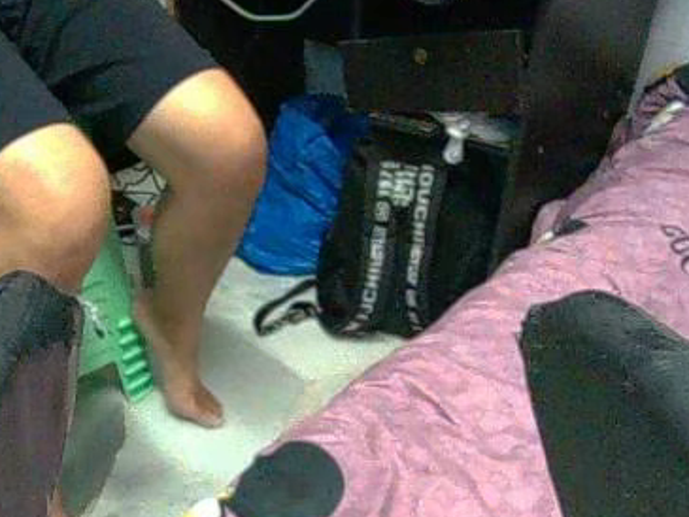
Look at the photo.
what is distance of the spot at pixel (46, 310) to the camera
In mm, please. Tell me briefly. It's about 83 mm away.
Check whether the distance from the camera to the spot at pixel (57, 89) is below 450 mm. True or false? false
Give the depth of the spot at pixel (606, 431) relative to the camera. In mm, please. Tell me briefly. Estimated at 85 mm.
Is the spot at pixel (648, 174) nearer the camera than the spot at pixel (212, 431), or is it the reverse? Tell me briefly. Going with the spot at pixel (648, 174).
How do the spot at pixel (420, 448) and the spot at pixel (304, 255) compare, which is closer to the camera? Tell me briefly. The spot at pixel (420, 448) is closest.
